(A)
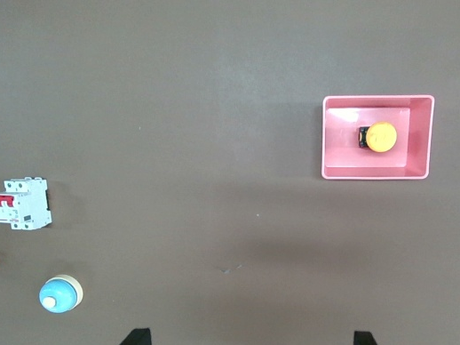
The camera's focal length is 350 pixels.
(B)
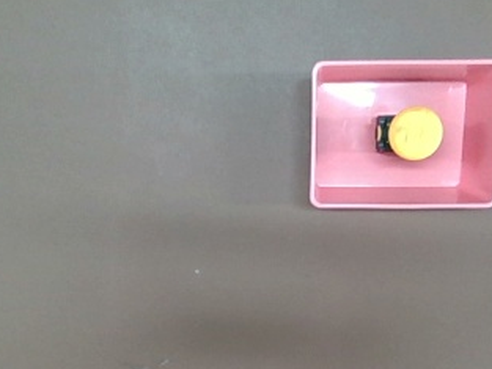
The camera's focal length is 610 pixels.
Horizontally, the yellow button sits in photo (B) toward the right.
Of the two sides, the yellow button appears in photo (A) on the right.
